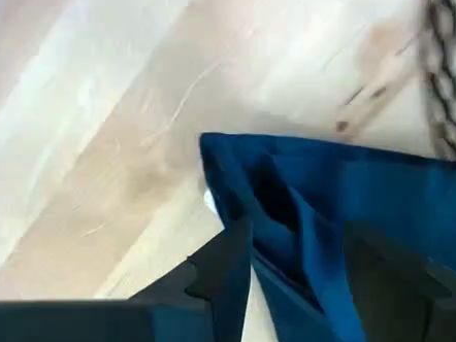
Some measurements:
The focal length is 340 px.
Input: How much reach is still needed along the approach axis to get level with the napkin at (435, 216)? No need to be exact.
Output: 4 cm
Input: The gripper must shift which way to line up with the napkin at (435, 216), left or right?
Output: right
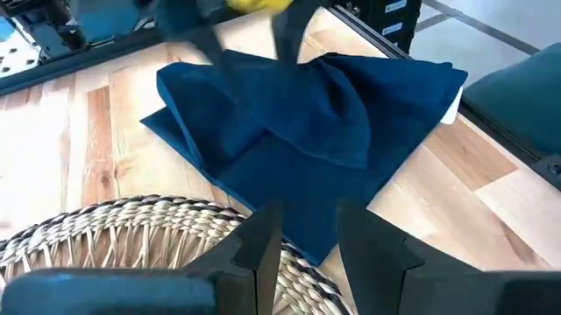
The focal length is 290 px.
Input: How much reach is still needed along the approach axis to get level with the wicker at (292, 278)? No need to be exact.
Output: 5 cm
